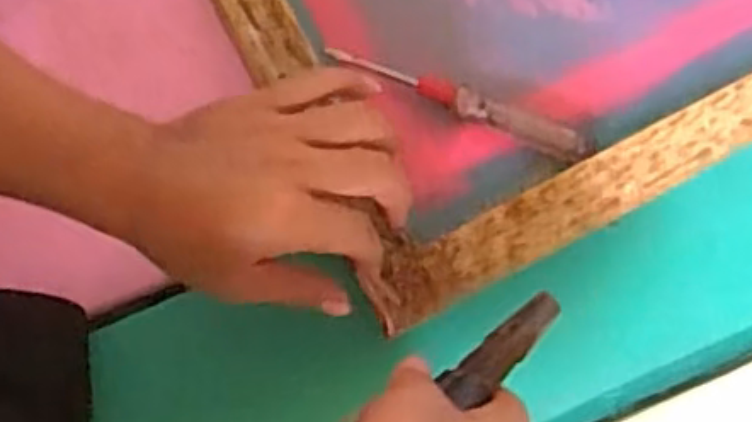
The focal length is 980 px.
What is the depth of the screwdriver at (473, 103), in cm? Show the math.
Opposite edges: (329, 50), (584, 159)
Actual size across the line of sight ≈ 16.6 cm
Size in pixels = √((584 - 329)² + (159 - 50)²) = 277 px
Distance from the camera = focal length · actual size / size in pixels = 980 · 16.6 / 277 = 58.7 cm
